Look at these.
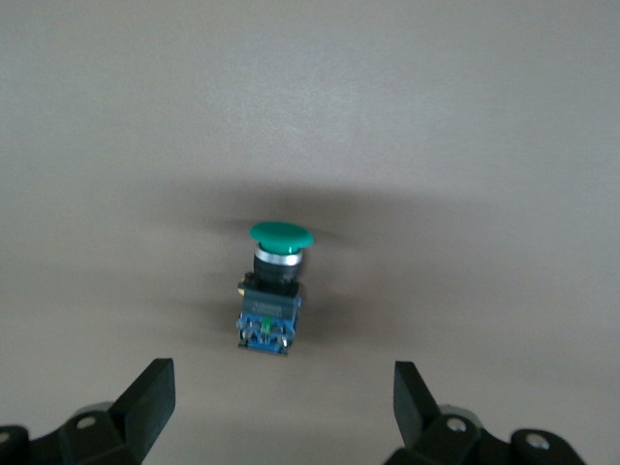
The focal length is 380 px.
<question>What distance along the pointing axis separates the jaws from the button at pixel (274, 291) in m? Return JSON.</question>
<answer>{"result_m": 0.069}</answer>
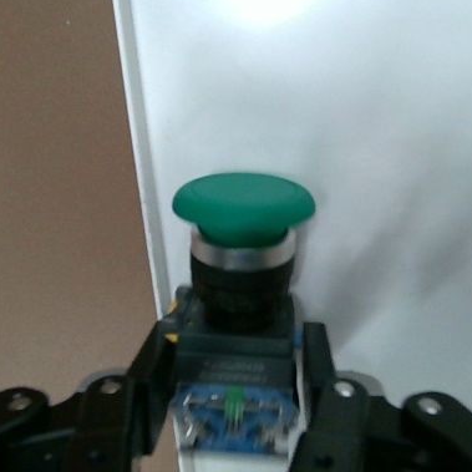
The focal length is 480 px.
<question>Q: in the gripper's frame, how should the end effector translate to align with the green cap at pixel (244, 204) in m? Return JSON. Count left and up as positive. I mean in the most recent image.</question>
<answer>{"left_m": -0.002, "up_m": 0.053}</answer>
